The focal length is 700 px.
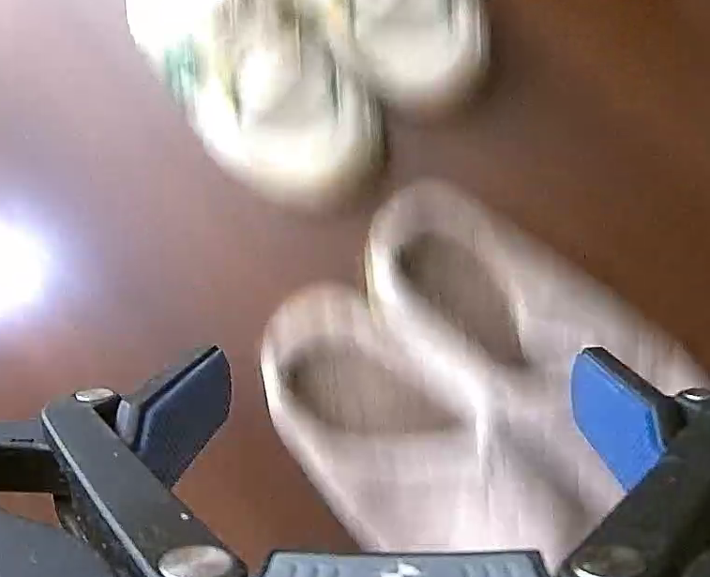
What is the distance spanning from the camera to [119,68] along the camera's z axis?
55.9 cm

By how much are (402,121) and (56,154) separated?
0.989 feet

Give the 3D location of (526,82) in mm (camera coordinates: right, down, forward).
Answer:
(123, -148, 483)

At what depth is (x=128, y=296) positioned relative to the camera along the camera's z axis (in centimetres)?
53.7

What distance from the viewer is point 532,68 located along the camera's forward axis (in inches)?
19.01

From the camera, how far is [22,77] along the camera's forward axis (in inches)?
22.79

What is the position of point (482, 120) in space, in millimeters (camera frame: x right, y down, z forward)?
(90, -118, 484)

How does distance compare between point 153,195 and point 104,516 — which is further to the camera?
point 153,195

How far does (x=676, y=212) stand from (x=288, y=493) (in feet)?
1.089

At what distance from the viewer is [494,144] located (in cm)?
48.2

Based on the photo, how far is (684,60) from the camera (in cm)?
46.4

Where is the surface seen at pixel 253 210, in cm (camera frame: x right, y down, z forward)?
(-7.6, -5.7, 52.5)

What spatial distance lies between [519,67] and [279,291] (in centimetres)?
23.8

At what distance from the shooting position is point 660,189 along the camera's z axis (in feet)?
1.510

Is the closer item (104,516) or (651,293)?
(104,516)

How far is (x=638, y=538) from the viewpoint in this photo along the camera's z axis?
67 millimetres

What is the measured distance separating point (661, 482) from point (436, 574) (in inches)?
1.24

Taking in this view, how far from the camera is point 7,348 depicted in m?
0.552

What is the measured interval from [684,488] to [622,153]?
43.6 cm

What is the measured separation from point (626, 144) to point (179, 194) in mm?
338

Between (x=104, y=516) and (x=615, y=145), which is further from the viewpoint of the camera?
(x=615, y=145)
